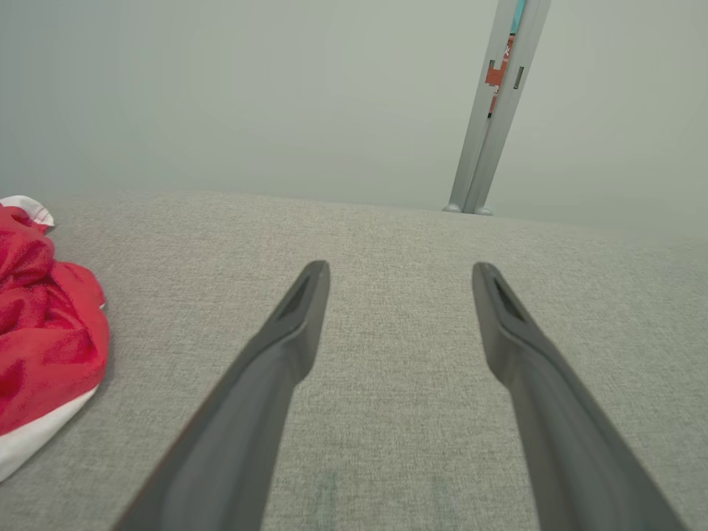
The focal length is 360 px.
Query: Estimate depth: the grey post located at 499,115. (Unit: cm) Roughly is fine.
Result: 60
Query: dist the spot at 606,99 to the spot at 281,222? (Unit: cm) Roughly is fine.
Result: 61
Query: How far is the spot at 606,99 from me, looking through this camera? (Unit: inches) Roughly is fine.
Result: 23
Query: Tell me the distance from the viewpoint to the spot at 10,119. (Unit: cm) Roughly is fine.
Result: 63
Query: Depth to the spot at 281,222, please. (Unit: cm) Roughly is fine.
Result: 34
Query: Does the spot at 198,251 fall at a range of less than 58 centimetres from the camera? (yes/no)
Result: Yes
